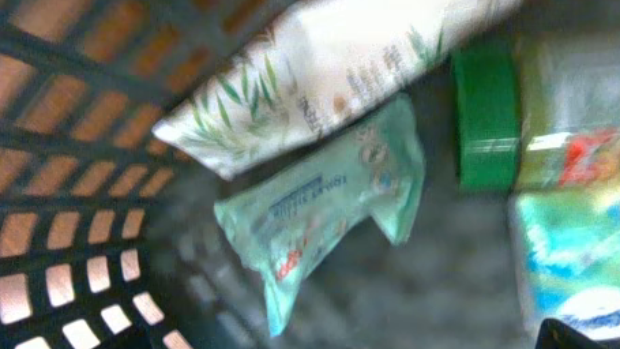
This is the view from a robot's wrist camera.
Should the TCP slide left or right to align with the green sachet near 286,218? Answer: left
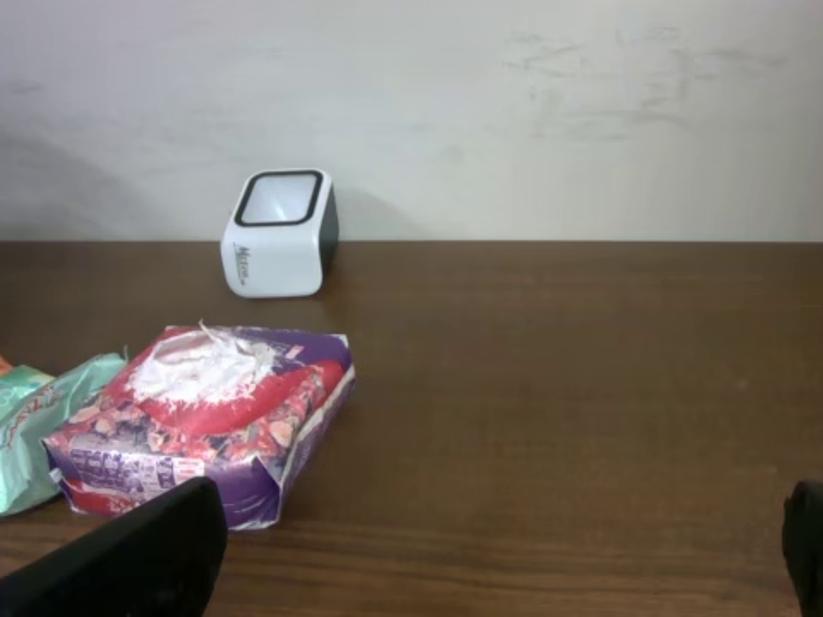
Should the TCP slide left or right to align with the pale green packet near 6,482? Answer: left
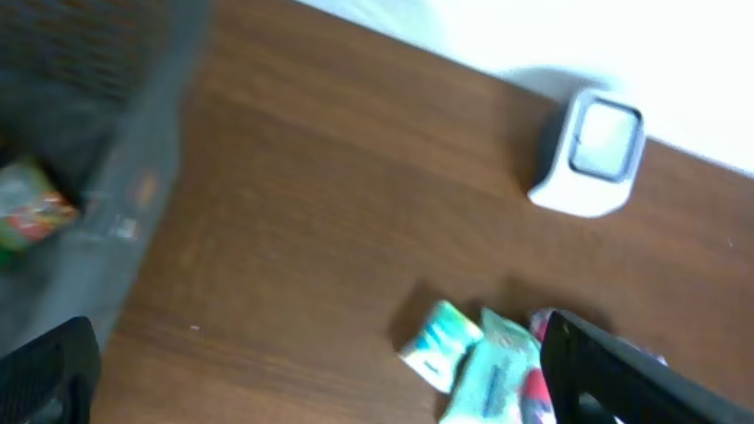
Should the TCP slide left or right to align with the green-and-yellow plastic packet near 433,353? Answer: right
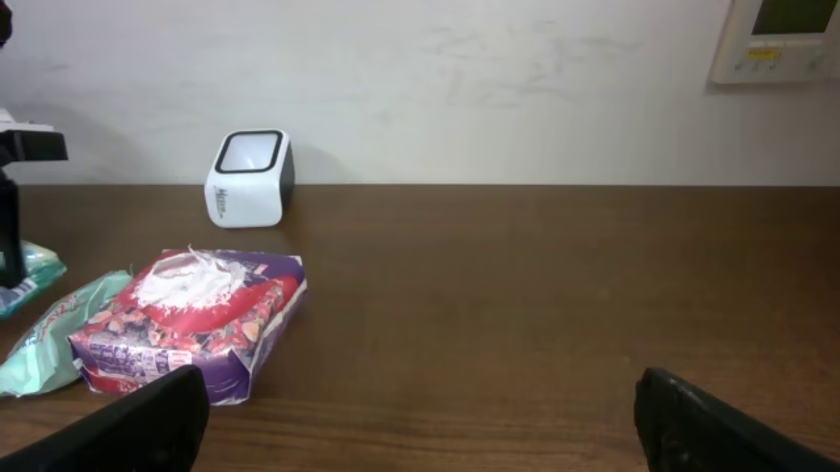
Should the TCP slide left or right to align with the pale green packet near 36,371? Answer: left
